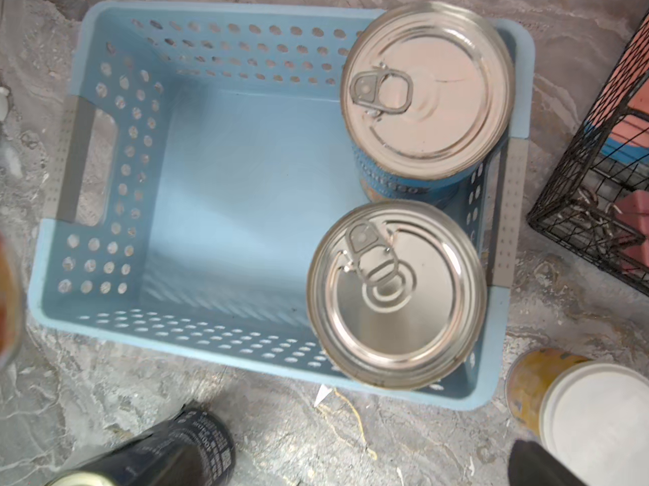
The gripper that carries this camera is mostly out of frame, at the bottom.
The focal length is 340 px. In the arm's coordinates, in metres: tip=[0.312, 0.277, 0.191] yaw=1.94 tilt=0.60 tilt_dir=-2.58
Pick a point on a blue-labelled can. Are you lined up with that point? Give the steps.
Blue-labelled can: pixel (426, 78)
Spot straight below the gripper: (392, 364)
Error right in the image: about 0.022 m
Error up in the image: about 0.150 m
Image right, in the arm's axes = (cos(yaw), sin(yaw)) = (cos(1.94), sin(1.94)) = (-0.361, 0.933)
Image up, in the arm's axes = (-sin(yaw), cos(yaw)) = (-0.933, -0.361)
Move = error right * image right + error up * image up = 0.022 * (-0.361, 0.933) + 0.150 * (-0.933, -0.361) = (-0.148, -0.034) m
Goal = tip + move = (0.312, 0.277) + (-0.148, -0.034) = (0.164, 0.243) m
Length of the move = sqrt((-0.148)^2 + (-0.034)^2) = 0.152 m
Lined up (within 0.02 m)? 0.152 >= 0.02, so no
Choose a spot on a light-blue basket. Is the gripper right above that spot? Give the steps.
Light-blue basket: pixel (214, 83)
Spot straight below the gripper: (392, 364)
Error right in the image: about -0.159 m
Error up in the image: about 0.228 m
Image right, in the arm's axes = (cos(yaw), sin(yaw)) = (cos(1.94), sin(1.94)) = (-0.361, 0.933)
Image up, in the arm's axes = (-sin(yaw), cos(yaw)) = (-0.933, -0.361)
Move = error right * image right + error up * image up = -0.159 * (-0.361, 0.933) + 0.228 * (-0.933, -0.361) = (-0.155, -0.231) m
Goal = tip + move = (0.312, 0.277) + (-0.155, -0.231) = (0.157, 0.046) m
Length of the move = sqrt((-0.155)^2 + (-0.231)^2) = 0.278 m
Lined up (within 0.02 m)? 0.278 >= 0.02, so no
